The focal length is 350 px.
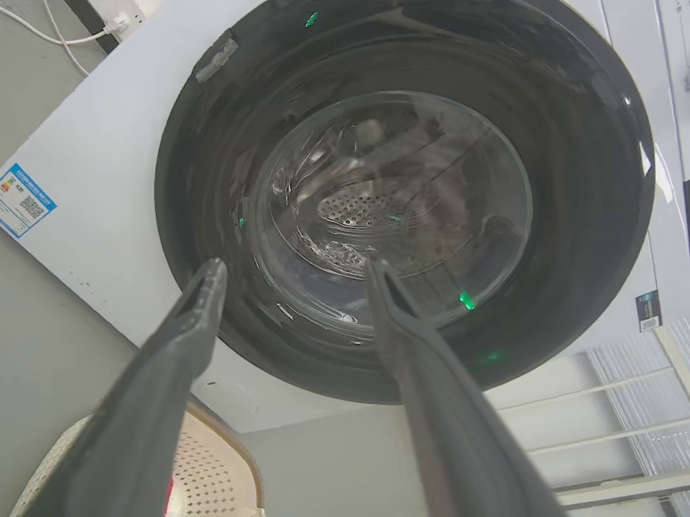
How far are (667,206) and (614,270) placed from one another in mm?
115

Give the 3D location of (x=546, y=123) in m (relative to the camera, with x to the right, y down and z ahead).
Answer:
(0.175, -0.119, 0.321)

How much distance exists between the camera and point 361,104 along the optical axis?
34.1cm

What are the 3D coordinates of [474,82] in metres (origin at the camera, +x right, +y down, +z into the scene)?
(0.111, -0.152, 0.311)

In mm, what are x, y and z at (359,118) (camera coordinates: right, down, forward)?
(14, -144, 359)

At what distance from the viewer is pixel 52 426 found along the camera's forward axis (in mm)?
436

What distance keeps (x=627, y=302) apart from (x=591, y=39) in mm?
346

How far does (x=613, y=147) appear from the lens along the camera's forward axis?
316 mm

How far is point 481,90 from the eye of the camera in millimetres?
316

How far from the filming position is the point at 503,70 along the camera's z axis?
300 mm

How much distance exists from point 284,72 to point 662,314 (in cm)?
56.3

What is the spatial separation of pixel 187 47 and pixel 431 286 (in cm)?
40.3

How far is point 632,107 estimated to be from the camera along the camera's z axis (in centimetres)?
29.8

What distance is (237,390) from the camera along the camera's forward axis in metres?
0.623

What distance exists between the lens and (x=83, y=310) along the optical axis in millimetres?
532

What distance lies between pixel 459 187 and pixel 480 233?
62mm

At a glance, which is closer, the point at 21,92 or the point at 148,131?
the point at 148,131

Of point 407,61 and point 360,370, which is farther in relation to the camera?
point 360,370

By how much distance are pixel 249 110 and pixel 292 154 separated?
0.071 m

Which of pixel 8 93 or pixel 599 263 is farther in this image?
pixel 8 93

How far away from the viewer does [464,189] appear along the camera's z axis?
41.7 cm
